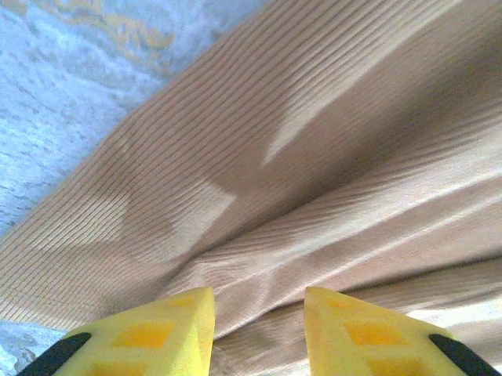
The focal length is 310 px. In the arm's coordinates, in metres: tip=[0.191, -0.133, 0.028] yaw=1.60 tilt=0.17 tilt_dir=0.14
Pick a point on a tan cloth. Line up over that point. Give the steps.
Tan cloth: at (323, 152)
Spot straight below the gripper: (258, 264)
Gap right in the image ≈ 0.018 m
Gap up in the image ≈ 0.041 m
Image right, in the arm's axes = (cos(yaw), sin(yaw)) = (cos(1.60), sin(1.60)) = (-0.029, 1.000)
Image up, in the arm's axes = (-sin(yaw), cos(yaw)) = (-1.000, -0.029)
Move = gap right * image right + gap up * image up = 0.018 * (-0.029, 1.000) + 0.041 * (-1.000, -0.029) = (-0.042, 0.017) m
New position = tip + move = (0.191, -0.133) + (-0.042, 0.017) = (0.149, -0.116) m
Distance to move = sqrt((-0.042)^2 + 0.017^2) = 0.045 m
Lined up before the move (within 0.02 m)? 0.045 >= 0.02, so no
